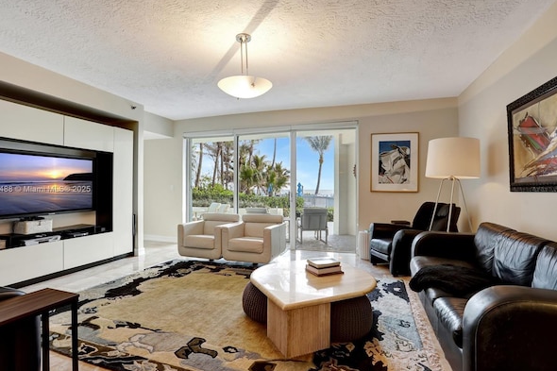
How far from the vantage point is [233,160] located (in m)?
5.82

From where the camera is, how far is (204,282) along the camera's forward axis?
3.34 metres

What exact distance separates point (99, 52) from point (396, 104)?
4302mm

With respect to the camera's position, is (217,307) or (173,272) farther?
(173,272)

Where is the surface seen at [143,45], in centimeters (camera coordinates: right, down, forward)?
(-137, -142, 289)

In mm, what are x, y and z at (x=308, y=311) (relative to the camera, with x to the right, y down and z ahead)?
(195, 839, 1882)

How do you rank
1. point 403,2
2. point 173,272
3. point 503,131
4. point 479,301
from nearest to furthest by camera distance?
1. point 479,301
2. point 403,2
3. point 503,131
4. point 173,272

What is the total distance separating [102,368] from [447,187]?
16.1ft

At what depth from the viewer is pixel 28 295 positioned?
1.22 m

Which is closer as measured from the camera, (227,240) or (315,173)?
(227,240)

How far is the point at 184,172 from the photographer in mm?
6141

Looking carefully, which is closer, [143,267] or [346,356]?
[346,356]

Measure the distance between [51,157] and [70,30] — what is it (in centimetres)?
179

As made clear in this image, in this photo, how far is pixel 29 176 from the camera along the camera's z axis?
3.38 m

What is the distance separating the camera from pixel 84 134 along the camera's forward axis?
391 centimetres

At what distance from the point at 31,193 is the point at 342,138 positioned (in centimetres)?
467

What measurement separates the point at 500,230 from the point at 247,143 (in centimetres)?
430

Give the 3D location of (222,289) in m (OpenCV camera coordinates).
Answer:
(-0.62, 1.15, 3.12)

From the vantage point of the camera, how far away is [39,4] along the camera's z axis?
2239 mm

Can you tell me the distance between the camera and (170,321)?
2346mm

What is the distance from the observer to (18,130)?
3136mm

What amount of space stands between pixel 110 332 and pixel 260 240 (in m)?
2.15

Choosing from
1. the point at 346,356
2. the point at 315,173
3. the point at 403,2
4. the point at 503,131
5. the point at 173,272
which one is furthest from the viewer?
the point at 315,173
